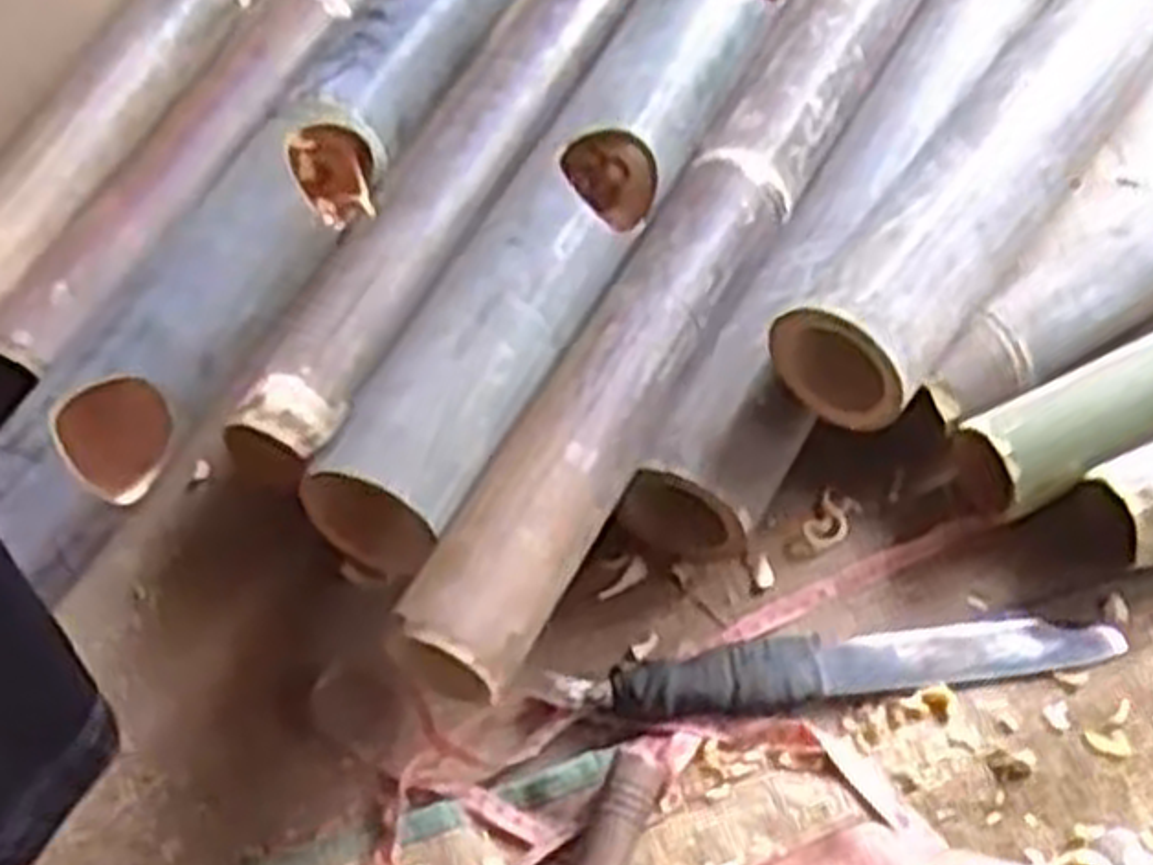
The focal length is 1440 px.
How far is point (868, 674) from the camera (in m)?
0.709
